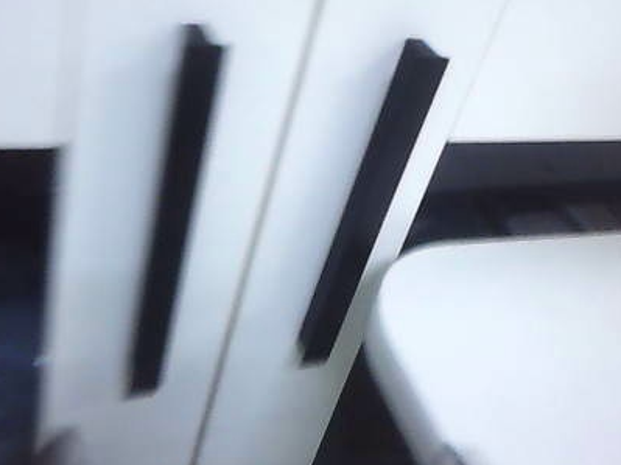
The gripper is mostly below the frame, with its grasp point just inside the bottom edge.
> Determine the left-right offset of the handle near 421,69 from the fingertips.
Right: 40 mm.
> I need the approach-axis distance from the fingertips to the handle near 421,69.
About 148 mm.
